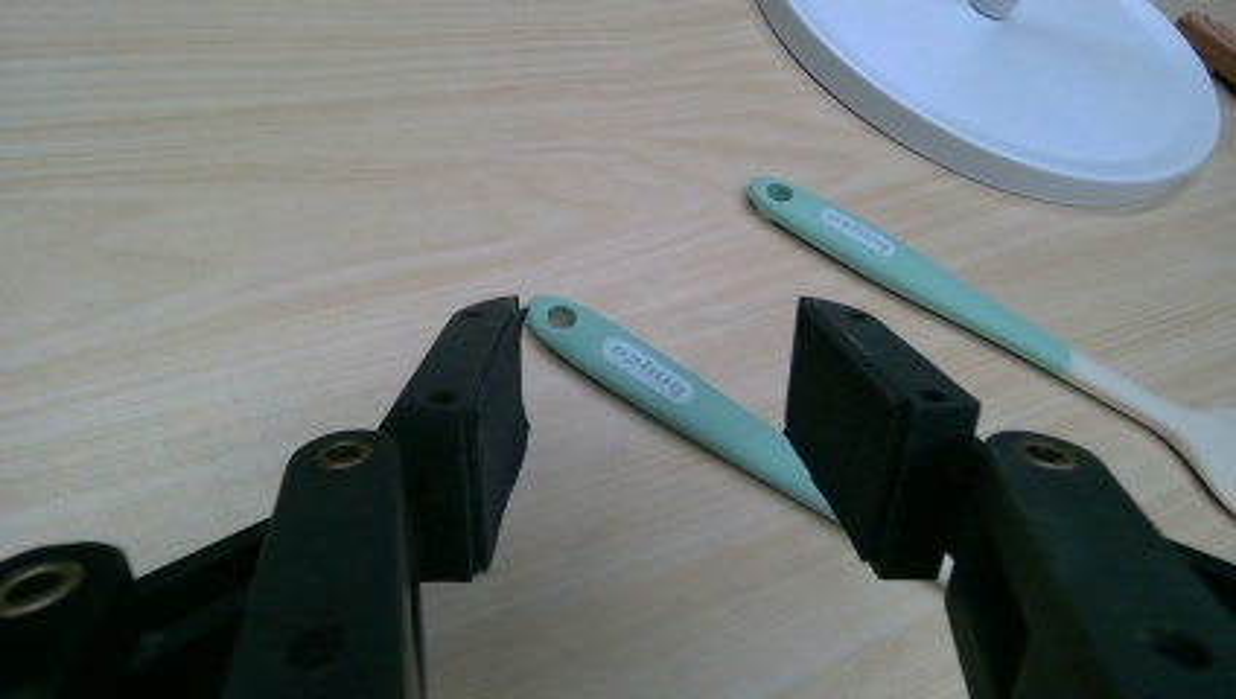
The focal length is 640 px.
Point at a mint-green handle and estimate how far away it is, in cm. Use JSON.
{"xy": [838, 234], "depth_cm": 18.7}
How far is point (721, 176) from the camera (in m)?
0.201
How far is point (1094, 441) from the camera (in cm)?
17.8
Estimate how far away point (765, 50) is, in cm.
24.1
